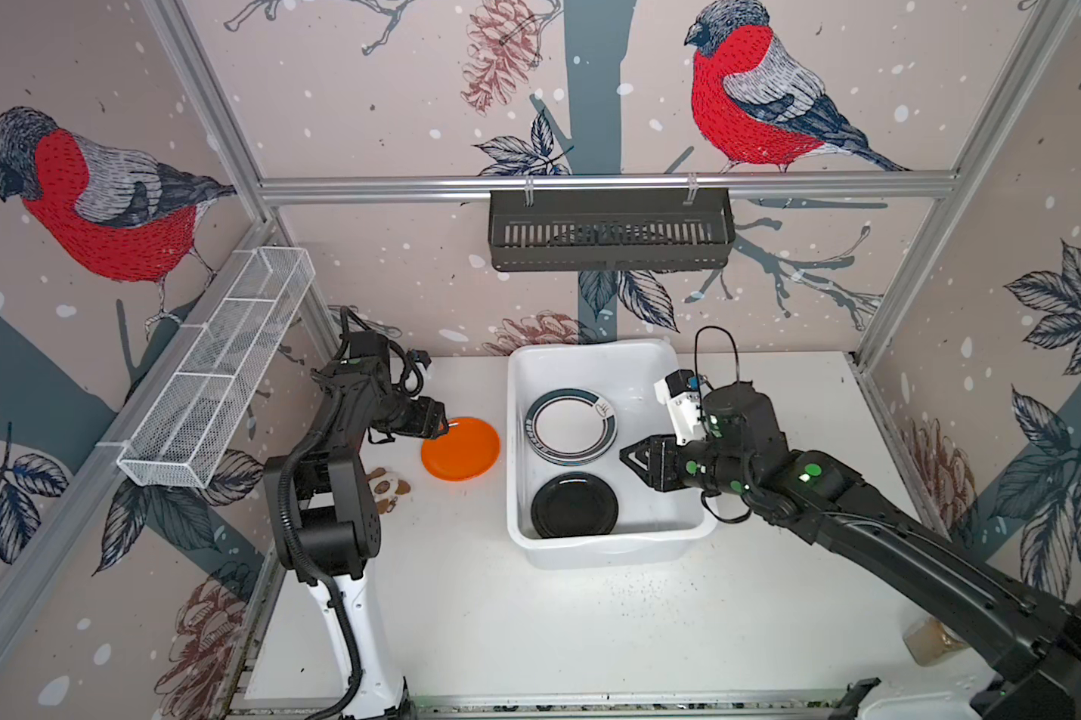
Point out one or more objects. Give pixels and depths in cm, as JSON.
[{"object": "white wire mesh shelf", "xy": [264, 285], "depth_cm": 92.6}]
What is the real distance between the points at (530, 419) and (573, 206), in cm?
40.4
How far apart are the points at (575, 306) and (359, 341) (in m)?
0.49
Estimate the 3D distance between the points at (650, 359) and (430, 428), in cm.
43.2
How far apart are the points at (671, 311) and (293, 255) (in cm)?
73.5
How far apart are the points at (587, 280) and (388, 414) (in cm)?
50.0
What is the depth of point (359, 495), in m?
0.57
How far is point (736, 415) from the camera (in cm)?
56.1
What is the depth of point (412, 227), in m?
1.03
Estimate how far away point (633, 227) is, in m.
1.08
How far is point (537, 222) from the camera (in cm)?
96.2
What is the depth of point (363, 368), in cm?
73.9
